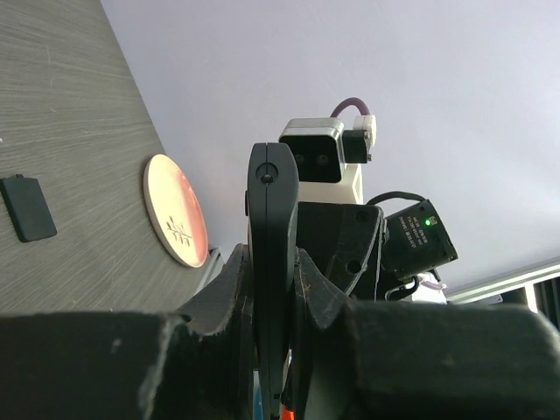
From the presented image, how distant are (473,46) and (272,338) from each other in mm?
757

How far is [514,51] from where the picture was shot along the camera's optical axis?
25.98 inches

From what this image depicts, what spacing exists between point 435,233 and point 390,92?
0.497 metres

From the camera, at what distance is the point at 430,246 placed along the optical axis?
0.269 metres

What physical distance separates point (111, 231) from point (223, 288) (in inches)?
14.55

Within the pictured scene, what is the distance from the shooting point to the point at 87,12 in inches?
21.08

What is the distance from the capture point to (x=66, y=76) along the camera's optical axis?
424 millimetres

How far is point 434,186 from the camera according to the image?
2.438 ft

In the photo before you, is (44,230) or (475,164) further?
(475,164)

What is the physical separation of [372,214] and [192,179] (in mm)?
573

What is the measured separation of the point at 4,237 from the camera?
0.885 ft

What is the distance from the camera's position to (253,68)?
665mm

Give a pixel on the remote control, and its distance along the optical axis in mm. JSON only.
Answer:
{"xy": [273, 262], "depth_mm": 92}

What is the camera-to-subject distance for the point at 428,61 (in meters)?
0.666

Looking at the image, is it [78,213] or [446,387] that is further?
[78,213]

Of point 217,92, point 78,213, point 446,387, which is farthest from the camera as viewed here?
point 217,92

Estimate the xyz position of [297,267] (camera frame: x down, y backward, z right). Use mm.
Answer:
(18, -113, 5)

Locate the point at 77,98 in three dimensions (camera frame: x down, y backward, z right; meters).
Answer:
(-0.144, -0.432, -0.259)
